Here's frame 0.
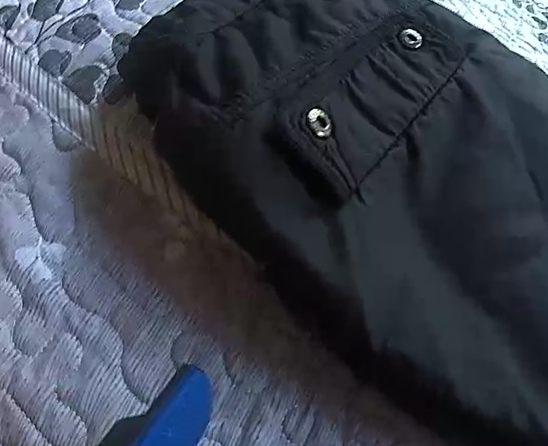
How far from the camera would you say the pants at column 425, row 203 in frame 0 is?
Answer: approximately 18.7 cm
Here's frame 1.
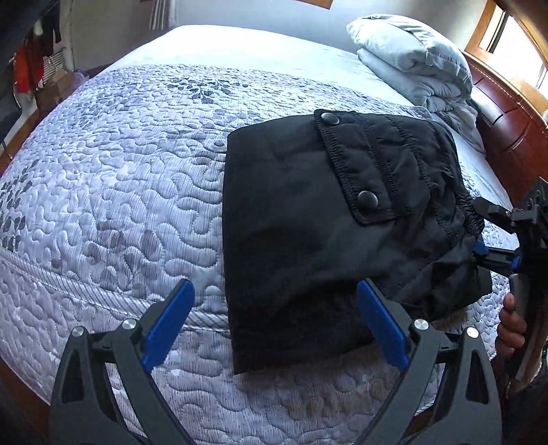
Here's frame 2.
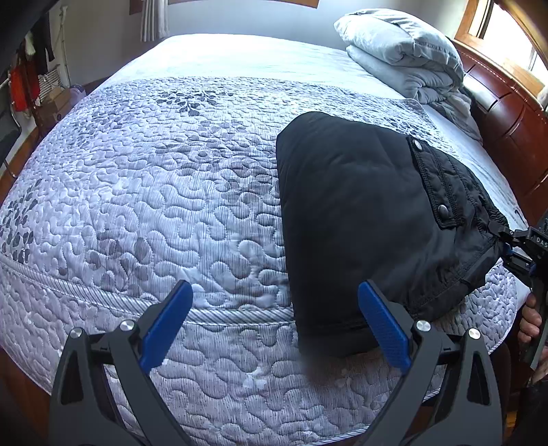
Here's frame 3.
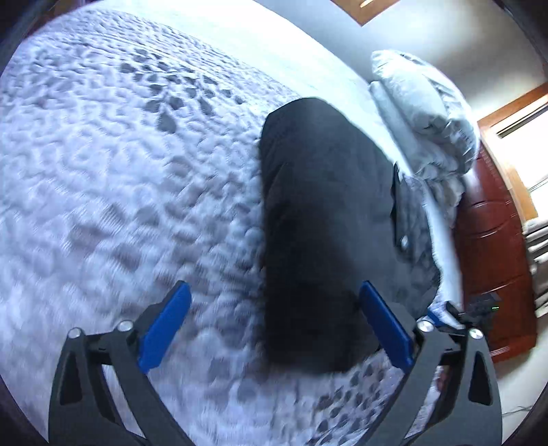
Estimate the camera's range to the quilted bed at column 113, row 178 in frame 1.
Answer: approximately 18.0 cm
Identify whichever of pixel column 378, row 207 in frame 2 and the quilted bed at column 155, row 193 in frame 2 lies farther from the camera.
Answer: the quilted bed at column 155, row 193 in frame 2
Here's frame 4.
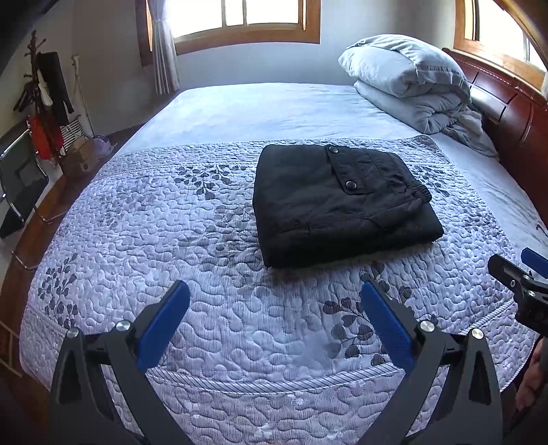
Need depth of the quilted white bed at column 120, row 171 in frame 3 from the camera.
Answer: approximately 12.4 cm
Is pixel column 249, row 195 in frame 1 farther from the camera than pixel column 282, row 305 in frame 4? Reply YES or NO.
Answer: NO
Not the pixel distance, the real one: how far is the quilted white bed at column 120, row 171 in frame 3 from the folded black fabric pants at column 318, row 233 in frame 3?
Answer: approximately 16.0 cm
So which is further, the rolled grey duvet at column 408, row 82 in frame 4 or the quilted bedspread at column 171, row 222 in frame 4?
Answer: the rolled grey duvet
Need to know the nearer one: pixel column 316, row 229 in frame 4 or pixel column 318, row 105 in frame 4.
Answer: pixel column 316, row 229 in frame 4
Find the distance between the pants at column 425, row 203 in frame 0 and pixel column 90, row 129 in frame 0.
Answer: approximately 17.0 cm
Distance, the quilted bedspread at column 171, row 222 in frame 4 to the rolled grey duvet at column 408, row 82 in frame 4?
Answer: approximately 106.0 cm
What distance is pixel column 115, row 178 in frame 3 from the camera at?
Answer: approximately 12.1 cm
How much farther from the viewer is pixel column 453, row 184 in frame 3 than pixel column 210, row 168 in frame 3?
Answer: approximately 65.8 cm
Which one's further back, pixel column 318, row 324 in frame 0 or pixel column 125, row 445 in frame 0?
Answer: pixel column 318, row 324 in frame 0
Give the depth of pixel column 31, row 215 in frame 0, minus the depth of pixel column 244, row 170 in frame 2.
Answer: -6.4 cm
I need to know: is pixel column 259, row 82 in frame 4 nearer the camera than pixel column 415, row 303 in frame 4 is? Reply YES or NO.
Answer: NO
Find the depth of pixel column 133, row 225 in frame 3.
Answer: approximately 12.0 cm
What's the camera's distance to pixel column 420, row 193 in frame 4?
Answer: approximately 31.5 cm
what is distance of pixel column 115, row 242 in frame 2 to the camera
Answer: approximately 17.2 cm
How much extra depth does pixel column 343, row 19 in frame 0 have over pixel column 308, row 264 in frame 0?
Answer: approximately 5.3 cm
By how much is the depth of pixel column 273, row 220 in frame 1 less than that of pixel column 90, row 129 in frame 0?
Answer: 5.1 cm
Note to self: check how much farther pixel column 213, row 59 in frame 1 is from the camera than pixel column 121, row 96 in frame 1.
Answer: approximately 21.4 cm
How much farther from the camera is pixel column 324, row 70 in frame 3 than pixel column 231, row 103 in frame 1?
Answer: 32.0 cm
